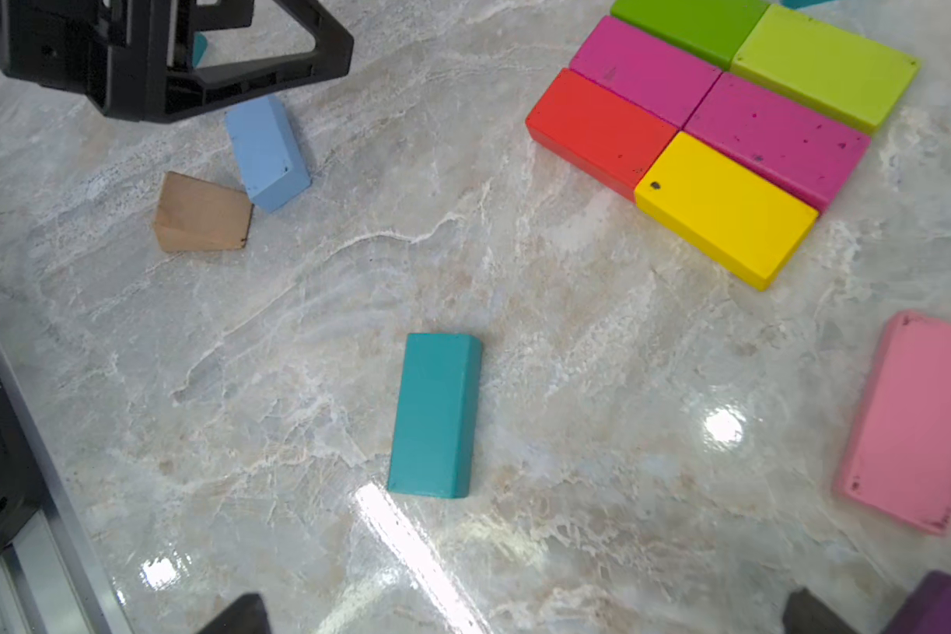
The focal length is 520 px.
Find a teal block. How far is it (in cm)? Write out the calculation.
Pixel: (435, 414)
Endpoints: (396, 409), (477, 419)
Size in pixels = √((477 − 396)² + (419 − 409)²) = 82 px
Actual size ≈ 3.3 cm
Distance = focal length × actual size / size in pixels = 520 × 3.3 / 82 = 20.9 cm
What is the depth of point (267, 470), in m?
0.240
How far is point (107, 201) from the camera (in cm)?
31.5
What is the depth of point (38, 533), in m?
0.265
